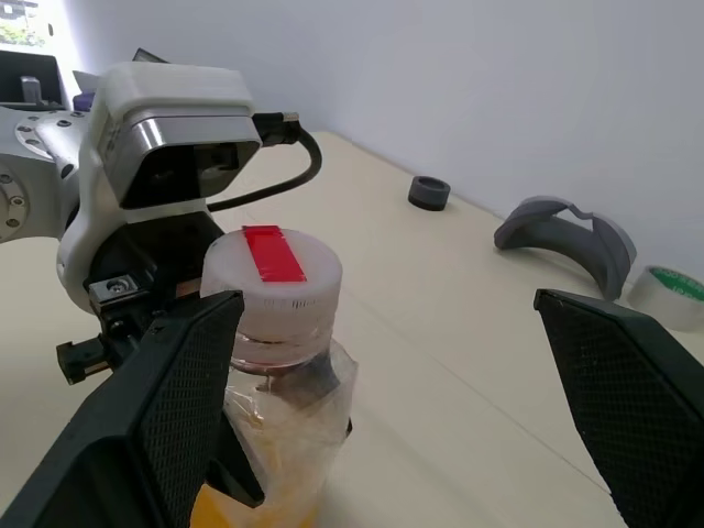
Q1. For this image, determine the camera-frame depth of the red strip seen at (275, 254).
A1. 13.5 cm

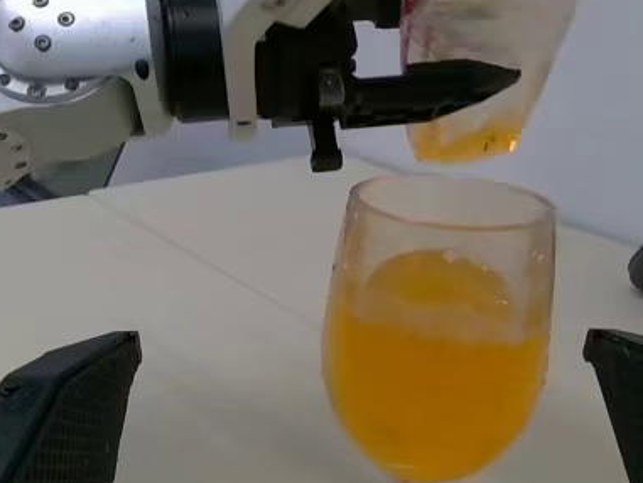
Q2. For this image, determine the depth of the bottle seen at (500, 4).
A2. 23.6 cm

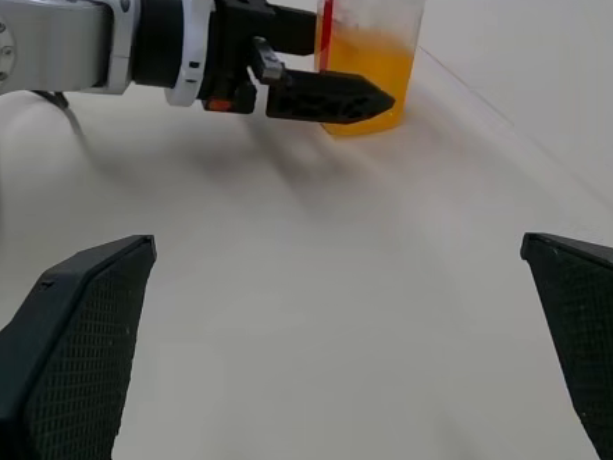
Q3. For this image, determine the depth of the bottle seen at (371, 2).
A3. 28.9 cm

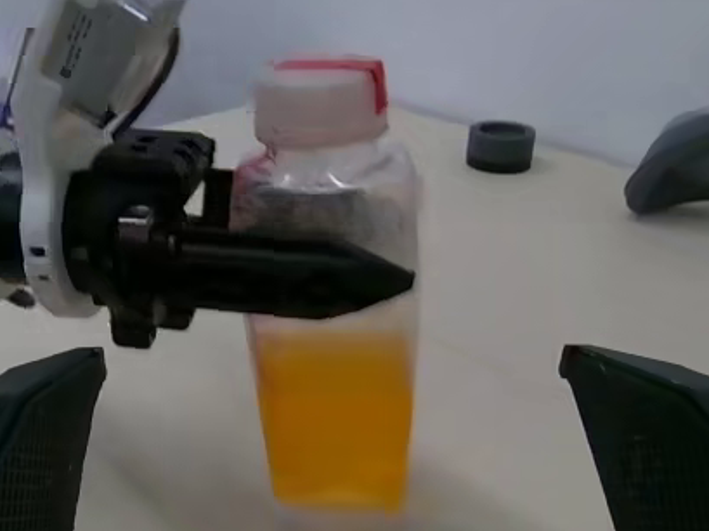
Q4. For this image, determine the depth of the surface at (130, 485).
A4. 30.4 cm

